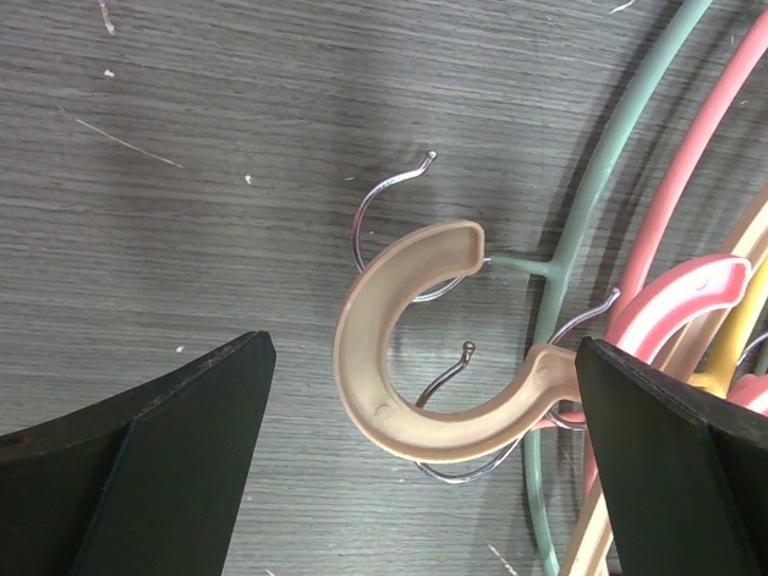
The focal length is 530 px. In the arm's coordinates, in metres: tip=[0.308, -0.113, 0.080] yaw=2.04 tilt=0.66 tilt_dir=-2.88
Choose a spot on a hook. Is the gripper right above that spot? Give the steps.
Hook: pixel (417, 171)
Where the gripper would land: (396, 294)
Error right in the image: about 0.005 m
Error up in the image: about 0.048 m
Image right, in the arm's axes = (cos(yaw), sin(yaw)) = (cos(2.04), sin(2.04)) = (-0.452, 0.892)
Image up, in the arm's axes = (-sin(yaw), cos(yaw)) = (-0.892, -0.452)
Move = error right * image right + error up * image up = 0.005 * (-0.452, 0.892) + 0.048 * (-0.892, -0.452) = (-0.045, -0.017) m
Target = tip + move = (0.308, -0.113) + (-0.045, -0.017) = (0.263, -0.130) m
Length of the move = sqrt((-0.045)^2 + (-0.017)^2) = 0.048 m
Lined up (within 0.02 m)? 0.048 >= 0.02, so no
